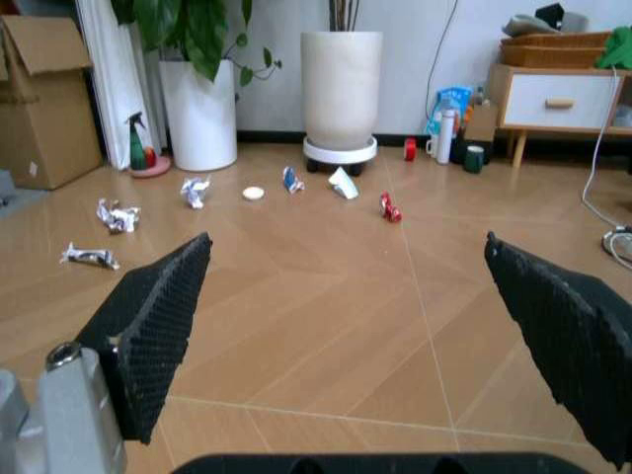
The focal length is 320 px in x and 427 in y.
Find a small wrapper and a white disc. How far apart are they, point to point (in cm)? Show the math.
Small wrapper: pixel (119, 219), depth: about 117.6 cm
White disc: pixel (253, 193), depth: about 142.2 cm
Offset in the image plane: about 46.3 cm
Depth offset = 142.2 - 117.6 = 24.6 cm
Distance = sqrt(offset in the image plane^2 + depth offset^2) = sqrt(46.3^2 + 24.6^2) = 52.4 cm
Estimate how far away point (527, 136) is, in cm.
197.7
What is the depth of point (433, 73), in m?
1.89
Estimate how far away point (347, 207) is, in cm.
134.5
